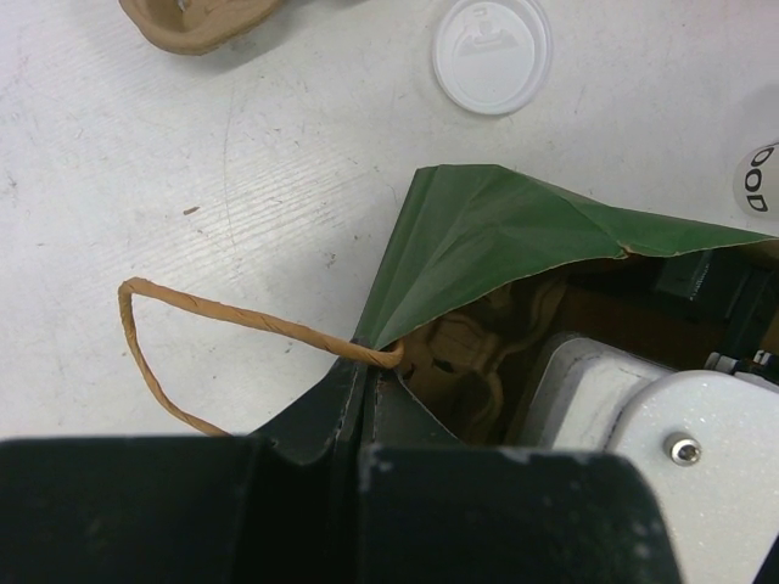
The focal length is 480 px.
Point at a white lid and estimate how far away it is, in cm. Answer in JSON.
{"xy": [493, 43], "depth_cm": 36.9}
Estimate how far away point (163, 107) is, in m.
0.35
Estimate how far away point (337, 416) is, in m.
0.09
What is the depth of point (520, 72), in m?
0.38
